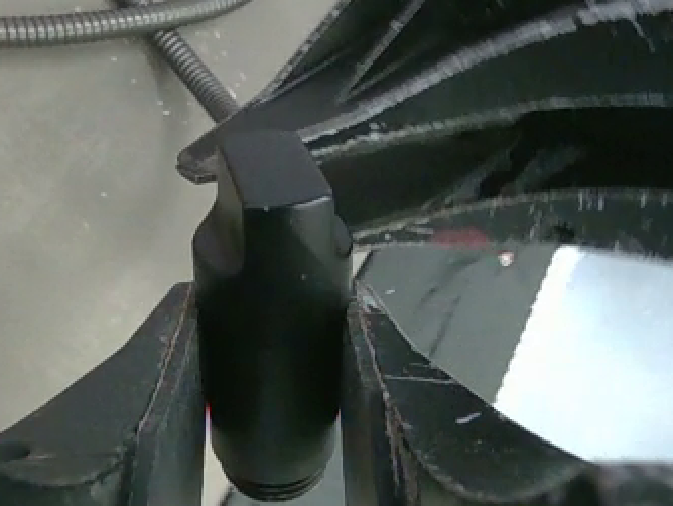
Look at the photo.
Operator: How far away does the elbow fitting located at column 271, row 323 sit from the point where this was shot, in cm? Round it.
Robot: 12 centimeters
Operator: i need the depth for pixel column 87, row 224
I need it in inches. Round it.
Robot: 14 inches
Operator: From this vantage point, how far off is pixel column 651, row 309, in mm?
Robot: 584 millimeters
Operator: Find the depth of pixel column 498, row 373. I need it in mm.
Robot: 477 millimeters
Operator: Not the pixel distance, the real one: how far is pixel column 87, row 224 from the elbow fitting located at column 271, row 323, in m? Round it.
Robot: 0.25 meters
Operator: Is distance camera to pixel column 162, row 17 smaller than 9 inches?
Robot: no
